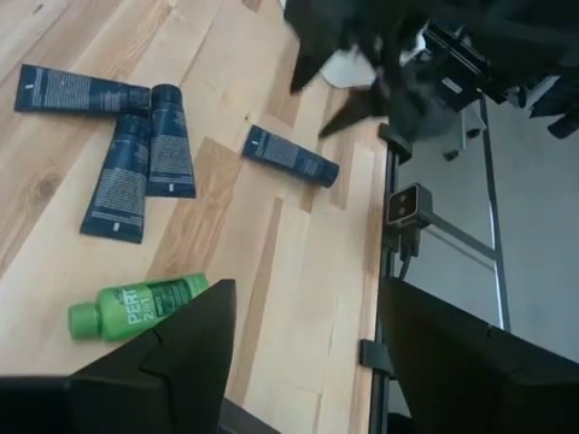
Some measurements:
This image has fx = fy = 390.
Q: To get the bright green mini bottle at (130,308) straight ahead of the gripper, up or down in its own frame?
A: Down.
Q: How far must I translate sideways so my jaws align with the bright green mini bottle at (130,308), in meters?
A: 0.11 meters to the left.
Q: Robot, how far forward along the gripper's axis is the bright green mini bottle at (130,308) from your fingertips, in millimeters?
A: Approx. 138 millimeters.
